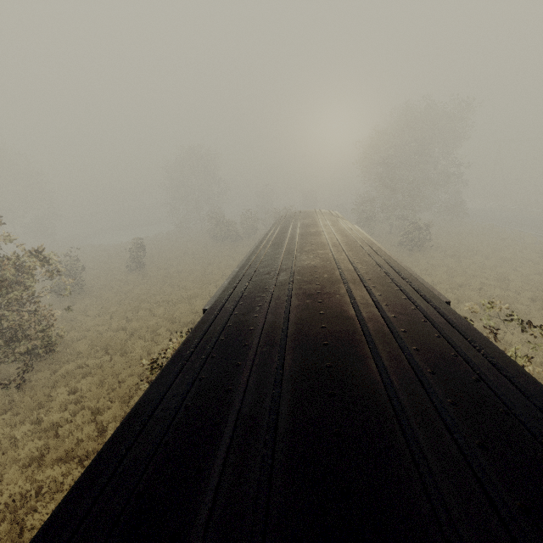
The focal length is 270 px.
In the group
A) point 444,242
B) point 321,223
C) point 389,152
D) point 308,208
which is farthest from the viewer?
point 308,208

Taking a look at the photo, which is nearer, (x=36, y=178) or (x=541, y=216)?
(x=541, y=216)

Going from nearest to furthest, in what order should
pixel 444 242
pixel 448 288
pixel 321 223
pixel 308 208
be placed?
1. pixel 321 223
2. pixel 448 288
3. pixel 444 242
4. pixel 308 208

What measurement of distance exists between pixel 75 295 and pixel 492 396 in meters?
26.6

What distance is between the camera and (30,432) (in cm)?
894

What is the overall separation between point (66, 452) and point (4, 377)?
7483 mm

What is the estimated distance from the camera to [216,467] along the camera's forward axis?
1.59 metres

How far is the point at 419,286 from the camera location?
172 inches

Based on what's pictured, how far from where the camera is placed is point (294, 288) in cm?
416

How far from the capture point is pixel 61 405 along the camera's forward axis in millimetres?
9805

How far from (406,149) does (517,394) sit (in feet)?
105

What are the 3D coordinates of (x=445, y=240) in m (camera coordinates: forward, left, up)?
(27.19, -17.37, 3.10)

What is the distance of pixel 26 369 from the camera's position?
424 inches

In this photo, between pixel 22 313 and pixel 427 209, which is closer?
pixel 22 313

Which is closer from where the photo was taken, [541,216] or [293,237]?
[293,237]

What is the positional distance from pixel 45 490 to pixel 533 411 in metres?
10.2

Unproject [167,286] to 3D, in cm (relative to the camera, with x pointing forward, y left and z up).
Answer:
(2139, 819, -117)

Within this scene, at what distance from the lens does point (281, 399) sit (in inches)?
80.2
